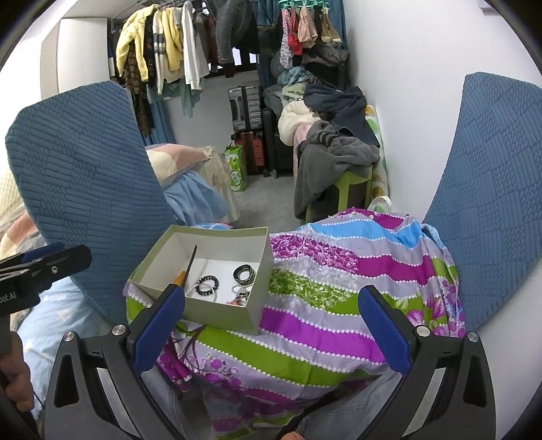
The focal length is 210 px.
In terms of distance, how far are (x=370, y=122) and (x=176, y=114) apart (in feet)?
7.305

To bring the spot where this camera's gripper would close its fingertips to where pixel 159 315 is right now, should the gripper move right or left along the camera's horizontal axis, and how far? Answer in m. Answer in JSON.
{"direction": "left", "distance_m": 0.051}

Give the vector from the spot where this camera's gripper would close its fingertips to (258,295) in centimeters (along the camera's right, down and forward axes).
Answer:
(-2.0, 8.0, 20.6)

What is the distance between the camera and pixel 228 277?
0.456m

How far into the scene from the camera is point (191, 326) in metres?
0.355

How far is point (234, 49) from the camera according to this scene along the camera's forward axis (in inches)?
44.61

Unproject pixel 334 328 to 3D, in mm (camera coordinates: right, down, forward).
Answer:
(118, 186, 332)

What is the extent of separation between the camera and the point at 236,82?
5.985 feet

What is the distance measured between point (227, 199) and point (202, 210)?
0.332 meters

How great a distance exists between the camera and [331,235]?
1.745 feet

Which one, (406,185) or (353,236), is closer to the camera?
(353,236)

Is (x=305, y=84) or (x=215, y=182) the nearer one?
(x=215, y=182)

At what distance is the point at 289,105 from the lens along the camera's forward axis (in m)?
1.294

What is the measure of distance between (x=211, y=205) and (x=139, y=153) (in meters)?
0.400

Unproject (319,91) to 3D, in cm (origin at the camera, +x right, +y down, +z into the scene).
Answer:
(29.5, -79.5, 102.0)

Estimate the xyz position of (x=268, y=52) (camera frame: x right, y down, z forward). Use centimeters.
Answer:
(-1.0, -138.4, 122.9)

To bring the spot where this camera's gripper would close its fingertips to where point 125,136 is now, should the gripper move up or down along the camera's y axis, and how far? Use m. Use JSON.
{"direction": "up", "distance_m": 0.251}

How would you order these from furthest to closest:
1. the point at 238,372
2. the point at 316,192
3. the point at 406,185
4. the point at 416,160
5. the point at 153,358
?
the point at 316,192
the point at 406,185
the point at 416,160
the point at 238,372
the point at 153,358

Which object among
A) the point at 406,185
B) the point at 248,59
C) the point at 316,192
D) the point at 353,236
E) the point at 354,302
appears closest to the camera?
the point at 354,302

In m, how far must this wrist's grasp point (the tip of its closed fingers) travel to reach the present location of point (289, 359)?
0.246

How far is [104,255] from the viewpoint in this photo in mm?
330

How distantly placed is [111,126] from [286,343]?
22.71 inches

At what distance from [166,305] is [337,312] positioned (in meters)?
0.352

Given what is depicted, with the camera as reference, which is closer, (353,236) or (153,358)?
(153,358)

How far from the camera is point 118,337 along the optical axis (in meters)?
0.058

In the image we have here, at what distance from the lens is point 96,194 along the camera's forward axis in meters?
0.317

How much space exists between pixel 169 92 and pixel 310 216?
5.864 ft
